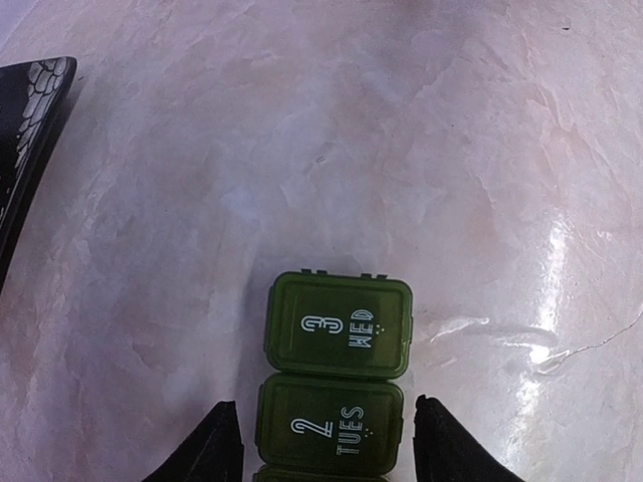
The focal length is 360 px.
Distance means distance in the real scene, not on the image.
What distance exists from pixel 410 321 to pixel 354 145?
0.252ft

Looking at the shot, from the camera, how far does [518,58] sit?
147mm

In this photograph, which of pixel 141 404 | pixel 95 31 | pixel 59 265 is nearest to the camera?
pixel 141 404

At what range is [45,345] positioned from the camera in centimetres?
13.1

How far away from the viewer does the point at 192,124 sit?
0.15 metres

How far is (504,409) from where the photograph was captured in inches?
4.19

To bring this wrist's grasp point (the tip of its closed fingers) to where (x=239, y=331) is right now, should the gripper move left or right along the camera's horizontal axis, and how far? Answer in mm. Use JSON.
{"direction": "left", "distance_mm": 32}

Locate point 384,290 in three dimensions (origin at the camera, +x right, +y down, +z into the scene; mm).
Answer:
(17, 14, 98)

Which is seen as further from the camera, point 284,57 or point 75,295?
point 284,57

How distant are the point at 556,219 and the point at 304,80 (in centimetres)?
12.6

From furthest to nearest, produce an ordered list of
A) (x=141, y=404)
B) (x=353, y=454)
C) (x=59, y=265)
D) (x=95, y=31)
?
(x=95, y=31) → (x=59, y=265) → (x=141, y=404) → (x=353, y=454)

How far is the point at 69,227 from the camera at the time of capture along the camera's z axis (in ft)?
0.48

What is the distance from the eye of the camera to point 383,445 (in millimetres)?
87

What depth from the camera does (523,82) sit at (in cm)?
14.2

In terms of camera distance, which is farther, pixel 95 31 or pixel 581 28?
pixel 95 31

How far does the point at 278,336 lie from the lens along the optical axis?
0.317ft

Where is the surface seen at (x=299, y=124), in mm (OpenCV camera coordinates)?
(-10, -50, 146)

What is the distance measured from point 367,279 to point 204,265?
6.7 centimetres

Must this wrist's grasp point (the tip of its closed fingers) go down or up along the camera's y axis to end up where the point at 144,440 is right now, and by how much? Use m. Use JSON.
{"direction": "down", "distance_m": 0.030}

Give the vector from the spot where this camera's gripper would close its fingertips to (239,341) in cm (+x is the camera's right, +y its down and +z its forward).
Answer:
(-3.2, -1.4, 2.9)

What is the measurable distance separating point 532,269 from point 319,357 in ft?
0.29

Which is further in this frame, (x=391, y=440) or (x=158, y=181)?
(x=158, y=181)

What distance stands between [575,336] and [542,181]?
0.213ft

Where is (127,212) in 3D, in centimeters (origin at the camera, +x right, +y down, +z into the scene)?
(-8.9, -1.3, 14.4)

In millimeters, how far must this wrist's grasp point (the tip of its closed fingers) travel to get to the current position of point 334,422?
5

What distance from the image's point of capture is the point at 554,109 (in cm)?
13.7

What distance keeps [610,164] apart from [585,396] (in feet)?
0.34
